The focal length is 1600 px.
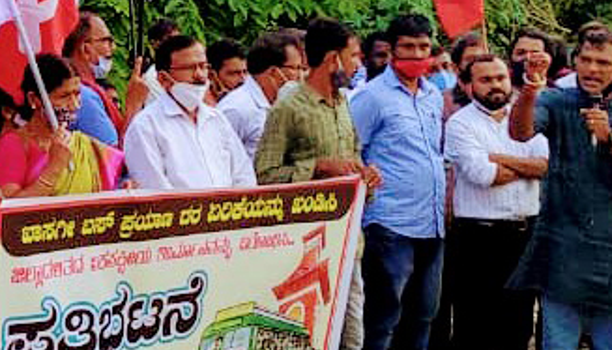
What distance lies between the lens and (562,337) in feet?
24.9

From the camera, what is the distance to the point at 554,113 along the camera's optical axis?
7.48m

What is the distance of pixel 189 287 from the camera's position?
6316 millimetres

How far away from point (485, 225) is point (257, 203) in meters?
1.96

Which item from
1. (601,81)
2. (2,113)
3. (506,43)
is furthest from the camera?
(506,43)

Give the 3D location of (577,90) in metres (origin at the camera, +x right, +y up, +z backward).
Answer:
(1.27, 0.39, -7.49)

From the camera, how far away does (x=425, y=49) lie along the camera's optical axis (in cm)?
751

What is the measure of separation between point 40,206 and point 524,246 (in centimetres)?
346

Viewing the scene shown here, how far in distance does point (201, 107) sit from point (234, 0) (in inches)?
236

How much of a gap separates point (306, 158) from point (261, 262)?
2.14ft

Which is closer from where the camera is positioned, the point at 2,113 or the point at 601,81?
the point at 2,113

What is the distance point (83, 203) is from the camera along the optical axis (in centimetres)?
568

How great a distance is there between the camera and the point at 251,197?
6.55 metres

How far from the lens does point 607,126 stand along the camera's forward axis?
23.6 feet

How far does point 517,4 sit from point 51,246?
9862 mm

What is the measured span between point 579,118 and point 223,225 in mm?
1931

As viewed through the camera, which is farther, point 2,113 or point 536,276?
point 536,276

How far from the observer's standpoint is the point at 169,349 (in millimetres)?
6277

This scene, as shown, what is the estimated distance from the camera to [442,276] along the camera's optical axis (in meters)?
8.44

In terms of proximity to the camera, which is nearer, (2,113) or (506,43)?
(2,113)

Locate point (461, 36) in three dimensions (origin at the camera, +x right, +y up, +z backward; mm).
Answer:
(952, 849, -9821)

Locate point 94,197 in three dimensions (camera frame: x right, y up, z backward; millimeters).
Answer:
(-760, -81, -5736)

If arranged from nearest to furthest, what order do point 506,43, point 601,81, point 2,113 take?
1. point 2,113
2. point 601,81
3. point 506,43
